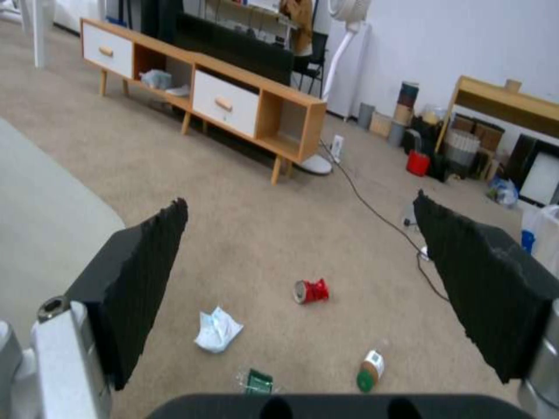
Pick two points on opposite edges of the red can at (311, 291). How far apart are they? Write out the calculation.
Actual size ≈ 11.9 cm
Edges: (294, 293), (329, 289)
Apparent size = √((329 - 294)² + (293 - 289)²) = 35 px
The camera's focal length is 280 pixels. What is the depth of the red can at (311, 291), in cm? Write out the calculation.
Distance from the camera = focal length × actual size / apparent size = 280 × 11.9 / 35 = 95.2 cm
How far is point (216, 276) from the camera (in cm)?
93.0
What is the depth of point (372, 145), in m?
3.286
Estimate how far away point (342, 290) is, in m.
1.050
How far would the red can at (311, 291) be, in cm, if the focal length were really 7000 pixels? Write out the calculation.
Distance from the camera = focal length × actual size / apparent size = 7000 × 11.9 / 35 = 2380.0 cm
